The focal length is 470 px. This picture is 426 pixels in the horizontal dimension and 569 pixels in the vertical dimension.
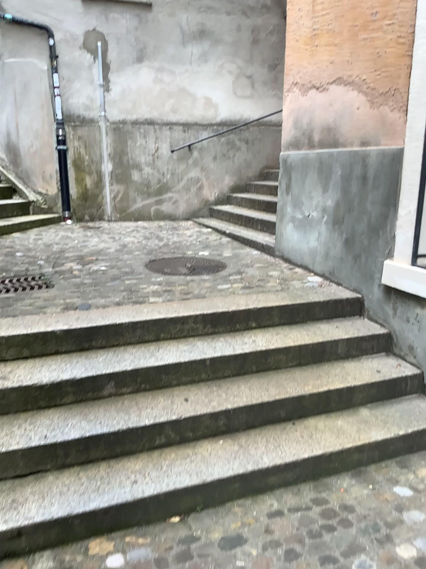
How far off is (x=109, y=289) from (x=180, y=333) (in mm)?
864

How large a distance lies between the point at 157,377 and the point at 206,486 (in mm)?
690

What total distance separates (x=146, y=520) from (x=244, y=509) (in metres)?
0.45

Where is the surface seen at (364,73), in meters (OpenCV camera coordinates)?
(1.01, -1.36, 3.14)

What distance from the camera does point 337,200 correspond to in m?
3.52

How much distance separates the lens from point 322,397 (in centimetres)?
269

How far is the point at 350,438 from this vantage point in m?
2.51

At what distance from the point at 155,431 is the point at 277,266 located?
2.33 metres

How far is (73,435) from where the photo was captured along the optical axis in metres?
2.19

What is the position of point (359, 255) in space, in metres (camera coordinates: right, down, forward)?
(1.04, -0.16, 3.35)

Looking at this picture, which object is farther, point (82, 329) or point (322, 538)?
point (82, 329)

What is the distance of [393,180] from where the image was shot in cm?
295

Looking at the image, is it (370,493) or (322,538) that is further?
(370,493)

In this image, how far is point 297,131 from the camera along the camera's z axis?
398 centimetres

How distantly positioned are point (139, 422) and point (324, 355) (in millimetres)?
1278

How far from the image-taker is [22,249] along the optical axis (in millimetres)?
4957

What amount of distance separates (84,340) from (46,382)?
40 centimetres

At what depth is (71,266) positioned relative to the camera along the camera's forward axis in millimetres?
4199

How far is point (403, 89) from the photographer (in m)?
2.81

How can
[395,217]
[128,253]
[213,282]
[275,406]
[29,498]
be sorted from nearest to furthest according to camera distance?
[29,498]
[275,406]
[395,217]
[213,282]
[128,253]

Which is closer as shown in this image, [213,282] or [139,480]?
[139,480]

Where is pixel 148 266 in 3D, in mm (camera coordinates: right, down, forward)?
(-563, -102, 4195)

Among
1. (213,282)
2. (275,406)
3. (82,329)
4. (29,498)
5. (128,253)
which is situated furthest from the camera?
(128,253)
